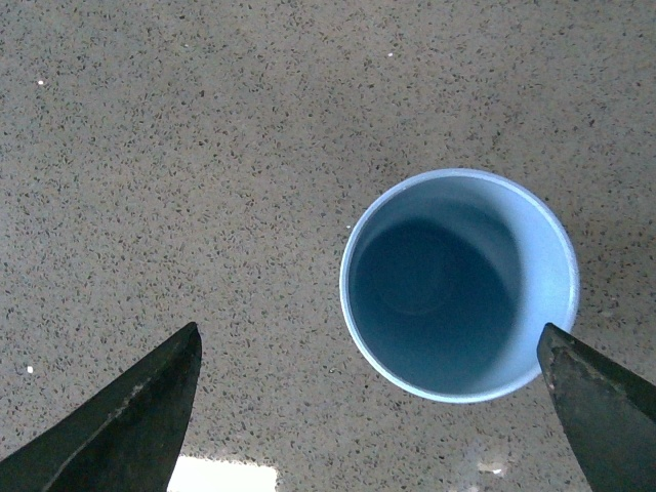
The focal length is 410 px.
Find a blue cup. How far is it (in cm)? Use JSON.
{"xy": [458, 263], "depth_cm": 23.5}
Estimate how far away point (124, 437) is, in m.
0.068
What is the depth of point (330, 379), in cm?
23.9
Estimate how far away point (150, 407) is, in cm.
7.5
